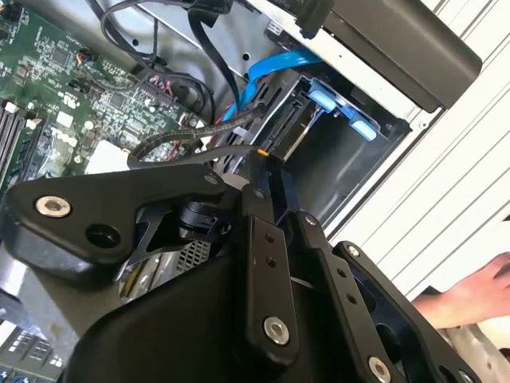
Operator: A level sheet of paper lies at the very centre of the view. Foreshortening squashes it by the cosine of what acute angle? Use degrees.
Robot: 28 deg
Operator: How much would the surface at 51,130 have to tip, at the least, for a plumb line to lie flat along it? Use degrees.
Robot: 84 deg
